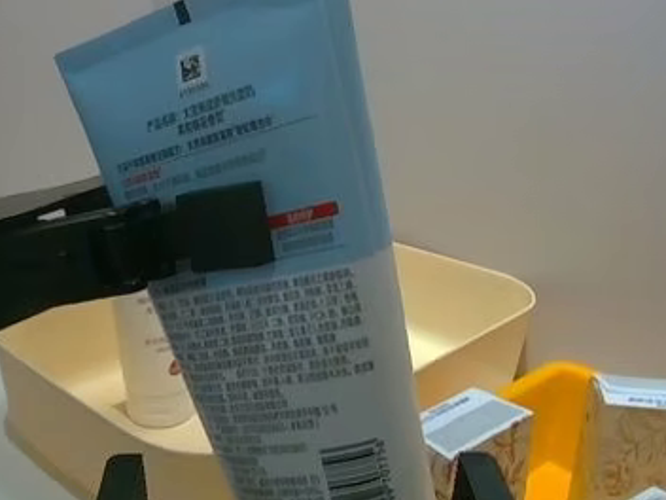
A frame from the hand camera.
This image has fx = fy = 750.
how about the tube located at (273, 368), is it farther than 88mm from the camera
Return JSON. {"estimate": true}
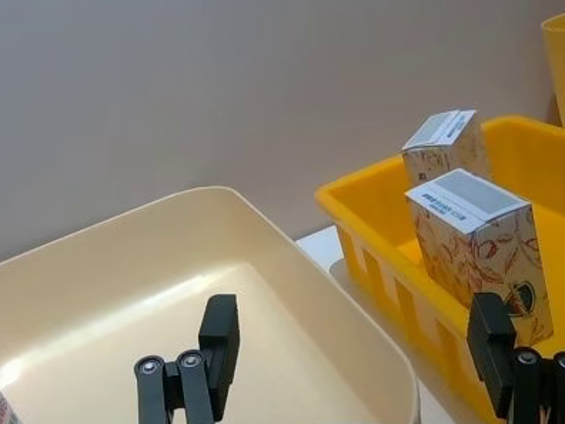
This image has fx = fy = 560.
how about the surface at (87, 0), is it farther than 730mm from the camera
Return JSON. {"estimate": false}
